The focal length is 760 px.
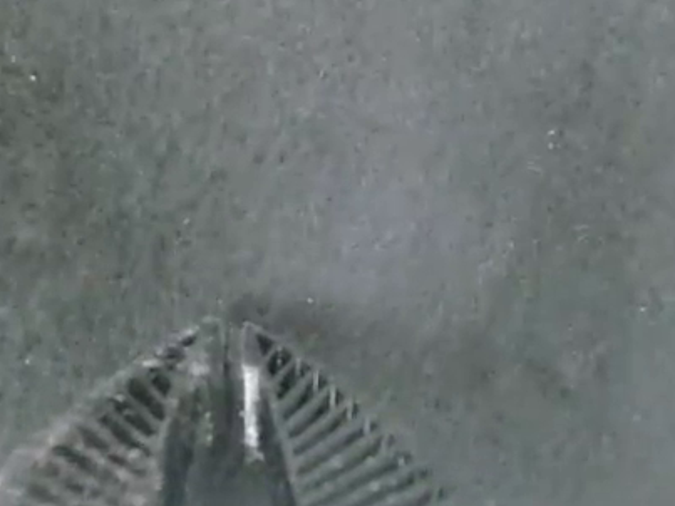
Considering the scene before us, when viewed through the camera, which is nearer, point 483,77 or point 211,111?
point 211,111

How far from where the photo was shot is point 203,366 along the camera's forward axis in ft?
0.390

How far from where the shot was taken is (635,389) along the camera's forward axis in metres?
0.171

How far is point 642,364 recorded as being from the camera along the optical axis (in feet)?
0.564

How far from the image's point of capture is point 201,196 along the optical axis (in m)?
0.134

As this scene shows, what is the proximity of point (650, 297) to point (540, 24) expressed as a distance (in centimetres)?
6.4

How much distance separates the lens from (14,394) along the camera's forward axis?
0.123 meters

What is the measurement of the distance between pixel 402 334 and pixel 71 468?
0.245 ft

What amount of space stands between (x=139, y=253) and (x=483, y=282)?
69 millimetres

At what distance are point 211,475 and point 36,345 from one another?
0.121 feet

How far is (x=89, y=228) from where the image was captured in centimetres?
12.7

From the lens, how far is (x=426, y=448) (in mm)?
153

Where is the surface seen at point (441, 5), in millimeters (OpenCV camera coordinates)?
(20, -49, 152)

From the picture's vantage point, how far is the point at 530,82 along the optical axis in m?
0.160

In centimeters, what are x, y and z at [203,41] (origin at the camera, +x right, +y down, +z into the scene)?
(-2.4, -3.8, 13.4)

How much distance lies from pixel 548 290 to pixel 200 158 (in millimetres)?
78

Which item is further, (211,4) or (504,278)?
(504,278)

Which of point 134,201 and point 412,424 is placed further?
point 412,424

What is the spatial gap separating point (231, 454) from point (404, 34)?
0.281ft

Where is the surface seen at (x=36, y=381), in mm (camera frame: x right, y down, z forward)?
(-50, 21, 124)

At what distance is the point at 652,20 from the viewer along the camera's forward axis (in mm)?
172
